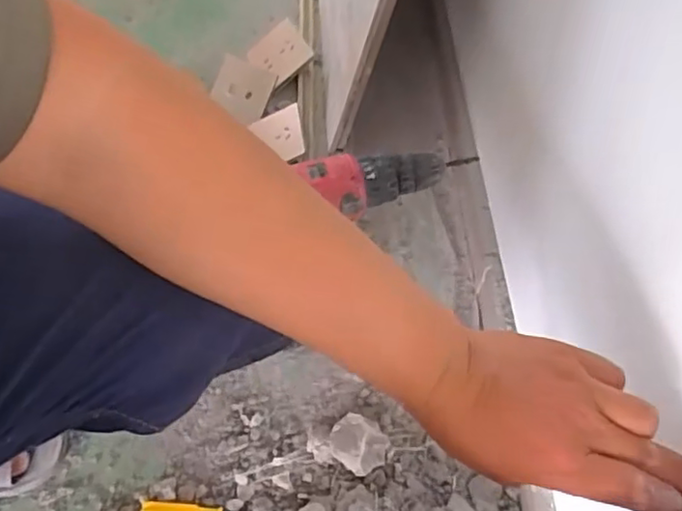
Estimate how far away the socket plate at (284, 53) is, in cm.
91.7
